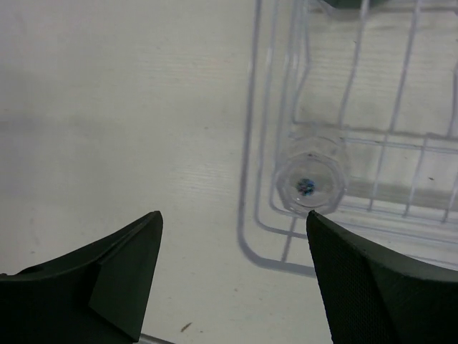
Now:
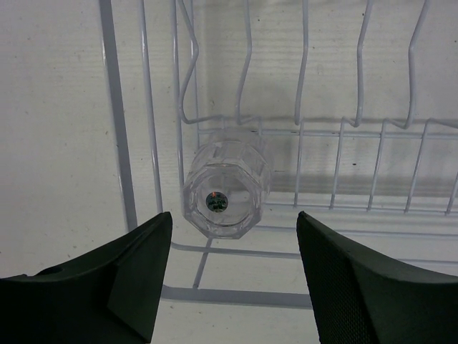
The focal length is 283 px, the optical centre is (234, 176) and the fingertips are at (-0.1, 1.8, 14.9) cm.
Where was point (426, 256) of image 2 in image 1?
out of view
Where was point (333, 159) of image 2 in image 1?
[410, 171]
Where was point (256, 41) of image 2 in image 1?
[351, 60]
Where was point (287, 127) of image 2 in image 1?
[371, 137]
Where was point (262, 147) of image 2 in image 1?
[345, 153]
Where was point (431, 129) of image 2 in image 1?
out of view
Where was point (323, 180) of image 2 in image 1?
[398, 191]
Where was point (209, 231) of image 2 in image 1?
[294, 210]
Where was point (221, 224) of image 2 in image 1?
[305, 205]
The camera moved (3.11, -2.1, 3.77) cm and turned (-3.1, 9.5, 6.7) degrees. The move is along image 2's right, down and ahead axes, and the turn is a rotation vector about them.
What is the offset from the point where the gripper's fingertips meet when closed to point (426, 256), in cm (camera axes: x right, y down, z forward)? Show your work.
Same point in image 1: out of view, so can't triangulate
Depth ≈ 26.1 cm
Right of the camera ≈ 18.0 cm
Down from the camera ≈ 7.5 cm
Offset = (right, down, depth) - fingertips = (18.0, 7.5, 26.1) - (-0.1, 1.8, 14.9) = (18.1, 5.7, 11.2) cm
Between the fingers? no
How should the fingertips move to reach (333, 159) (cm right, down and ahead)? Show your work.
Same point in image 1: (410, 171)
Lens distortion: small
Corrected for the turn = (410, 171) rotated by (3.1, -9.5, -6.7) degrees = (349, 140)
Disparity in y = 140 - 159 = -19 px
Pixels from centre = 140 - 176 = -36 px
Depth = (focal length * move down - pixels from centre * move ahead) / disparity = (283 * (-2.1) - (-36) * 3.77) / (-19) = (-594.3 - (-135.72)) / (-19) = -458.58 / (-19) = 24.1 cm
Right of the camera = (x - centre x) * depth / focal length = (333 - 234) * 24.1 / 283 = 8.4 cm
Down from the camera = (y - centre y) * depth / focal length = (159 - 176) * 24.1 / 283 = -1.4 cm
Offset = (right, down, depth) - fingertips = (8.4, -1.4, 24.1) - (-0.1, 1.8, 14.9) = (8.5, -3.2, 9.2) cm
Between the fingers? no
